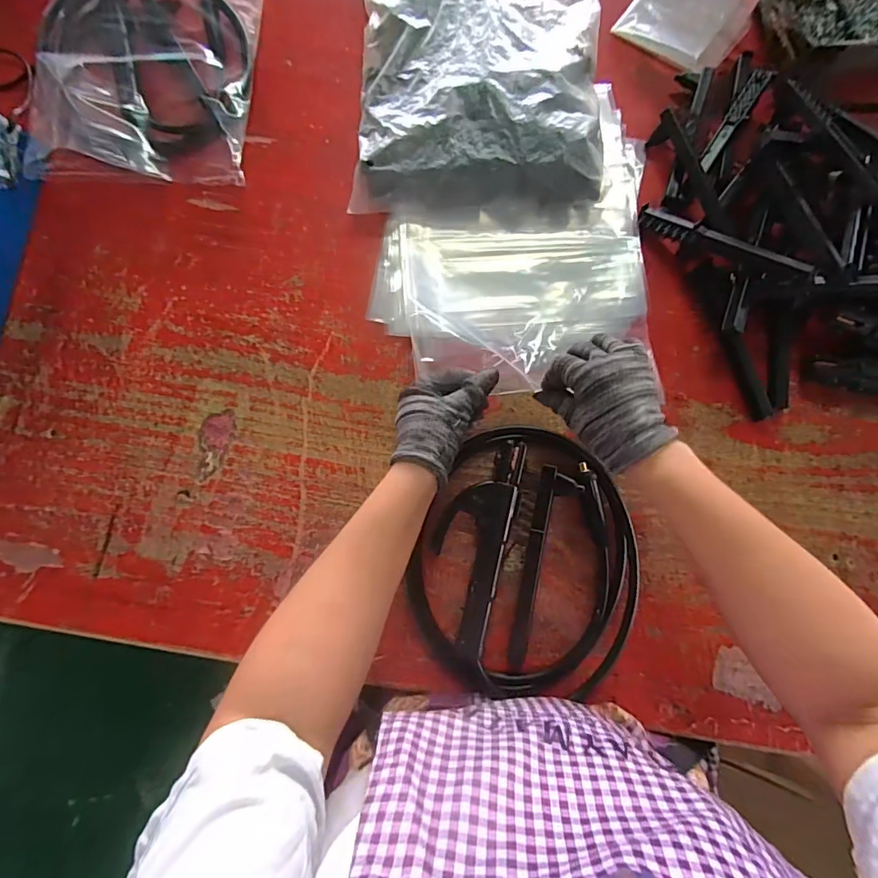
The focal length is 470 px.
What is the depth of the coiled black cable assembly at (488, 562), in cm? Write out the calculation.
Opposite edges: (521, 425), (521, 696)
True size ≈ 26.0 cm
Apparent size = 696 − 425 = 271 px
Depth = focal length × true size / apparent size = 470 × 26.0 / 271 = 45.1 cm
